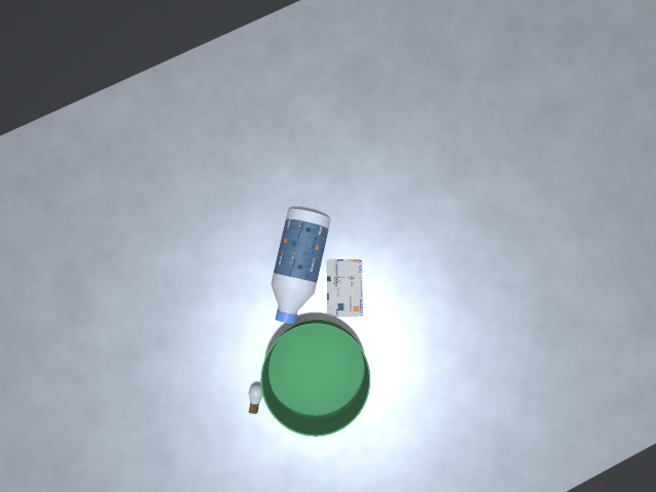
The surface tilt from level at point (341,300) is 0 deg.
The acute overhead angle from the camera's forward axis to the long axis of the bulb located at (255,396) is 5 deg.
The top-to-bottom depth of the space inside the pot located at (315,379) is 58 mm.
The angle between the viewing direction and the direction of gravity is 6 deg.
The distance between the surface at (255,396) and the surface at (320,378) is 95 mm.
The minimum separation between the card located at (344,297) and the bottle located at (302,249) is 18 mm.
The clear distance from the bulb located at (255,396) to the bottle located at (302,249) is 99 mm.
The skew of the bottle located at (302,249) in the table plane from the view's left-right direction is 78 deg.
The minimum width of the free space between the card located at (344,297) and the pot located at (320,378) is 7 mm.
